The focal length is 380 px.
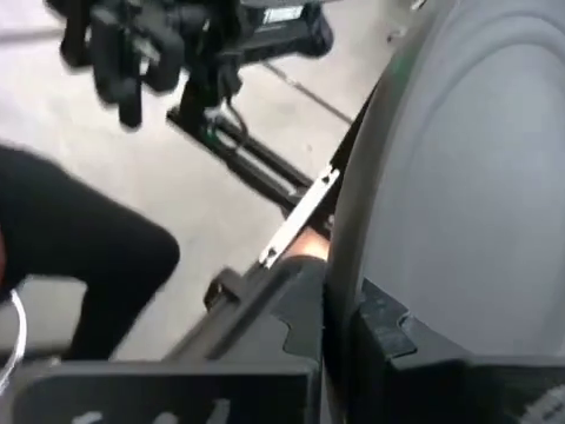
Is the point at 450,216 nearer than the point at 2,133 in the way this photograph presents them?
Yes

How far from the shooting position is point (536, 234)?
0.503ft

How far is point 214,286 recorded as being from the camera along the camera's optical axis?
44.9 cm

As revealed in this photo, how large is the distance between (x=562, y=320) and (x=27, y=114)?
6.604 feet

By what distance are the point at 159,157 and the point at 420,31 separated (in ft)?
5.999

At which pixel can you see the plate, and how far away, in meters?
[509,177], 0.139 meters

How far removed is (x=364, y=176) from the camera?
0.083m

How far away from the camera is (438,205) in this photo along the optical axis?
0.125 m

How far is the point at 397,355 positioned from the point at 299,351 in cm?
1.6

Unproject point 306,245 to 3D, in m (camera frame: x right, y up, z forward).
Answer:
(0.034, -0.046, 0.522)

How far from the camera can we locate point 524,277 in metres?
0.155

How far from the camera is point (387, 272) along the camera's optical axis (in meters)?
0.117

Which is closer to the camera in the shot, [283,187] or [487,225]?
[487,225]

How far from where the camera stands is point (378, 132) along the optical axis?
8.4cm

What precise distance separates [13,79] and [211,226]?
117.1 cm

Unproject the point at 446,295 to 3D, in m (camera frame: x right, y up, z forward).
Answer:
(0.059, -0.030, 0.134)

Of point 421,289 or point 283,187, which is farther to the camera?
point 283,187

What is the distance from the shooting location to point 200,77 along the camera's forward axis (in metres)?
0.532
